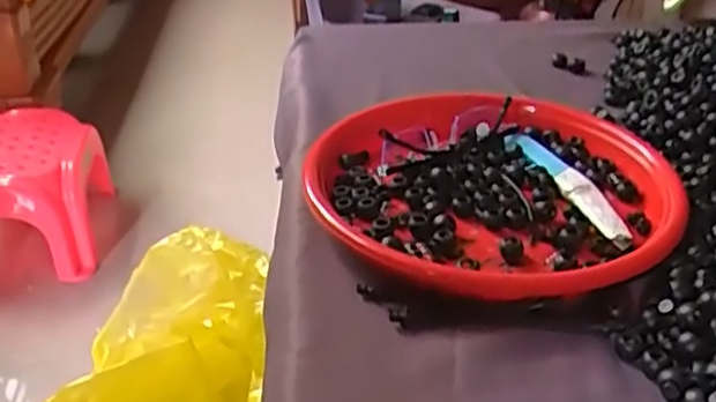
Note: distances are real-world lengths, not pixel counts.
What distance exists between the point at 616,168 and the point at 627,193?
0.029 m

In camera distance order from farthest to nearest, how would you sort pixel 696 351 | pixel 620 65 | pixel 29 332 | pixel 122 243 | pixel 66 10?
pixel 66 10, pixel 122 243, pixel 29 332, pixel 620 65, pixel 696 351

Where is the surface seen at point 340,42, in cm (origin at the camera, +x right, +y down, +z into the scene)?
(-2.0, -18.1, 87.6)

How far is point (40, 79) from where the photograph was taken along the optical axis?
1.521 m

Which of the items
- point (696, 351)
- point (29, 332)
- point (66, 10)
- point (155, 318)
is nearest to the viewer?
point (696, 351)

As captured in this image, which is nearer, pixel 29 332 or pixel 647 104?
pixel 647 104

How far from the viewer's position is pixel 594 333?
0.441 metres

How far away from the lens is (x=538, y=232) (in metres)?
0.517

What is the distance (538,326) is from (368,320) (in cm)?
9.9

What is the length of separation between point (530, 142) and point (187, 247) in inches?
11.97

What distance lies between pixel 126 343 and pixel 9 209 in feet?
2.233

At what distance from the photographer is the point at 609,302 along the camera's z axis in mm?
452

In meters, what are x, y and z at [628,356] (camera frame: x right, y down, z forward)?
(0.149, 0.086, 0.423)

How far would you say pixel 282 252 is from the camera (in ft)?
1.719

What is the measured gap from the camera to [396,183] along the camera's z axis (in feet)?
1.832

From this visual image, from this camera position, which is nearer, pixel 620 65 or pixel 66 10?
pixel 620 65

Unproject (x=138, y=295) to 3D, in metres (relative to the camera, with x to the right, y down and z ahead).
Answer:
(-0.190, 0.081, 0.664)

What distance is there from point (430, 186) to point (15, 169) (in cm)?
98.5

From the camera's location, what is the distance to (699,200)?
0.567m

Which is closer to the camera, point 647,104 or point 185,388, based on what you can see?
point 185,388

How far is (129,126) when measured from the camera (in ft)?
7.906

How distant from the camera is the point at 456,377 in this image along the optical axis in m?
0.411

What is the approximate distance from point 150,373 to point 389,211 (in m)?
0.202
